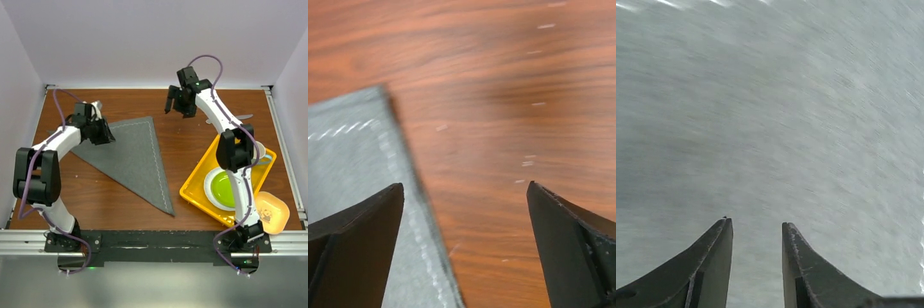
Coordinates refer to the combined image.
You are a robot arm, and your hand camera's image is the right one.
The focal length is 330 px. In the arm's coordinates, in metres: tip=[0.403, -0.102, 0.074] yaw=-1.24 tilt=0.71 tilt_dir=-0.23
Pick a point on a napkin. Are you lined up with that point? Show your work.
Napkin: pixel (709, 93)
Spot straight below the gripper: (719, 192)
Offset right in the image ≈ -0.004 m
Offset up in the image ≈ 0.057 m
Image right, in the arm's axes = (cos(yaw), sin(yaw)) = (cos(-1.24), sin(-1.24)) = (0.325, -0.946)
Image up, in the arm's axes = (-sin(yaw), cos(yaw)) = (0.946, 0.325)
Move = offset right × image right + offset up × image up = -0.004 × (0.325, -0.946) + 0.057 × (0.946, 0.325) = (0.053, 0.022) m
Goal = tip + move = (0.403, -0.102) + (0.053, 0.022) = (0.456, -0.080) m
Length of the move = √(0.053² + 0.022²) = 0.057 m
Lined up (within 0.02 m)? 0.057 ≥ 0.02, so no
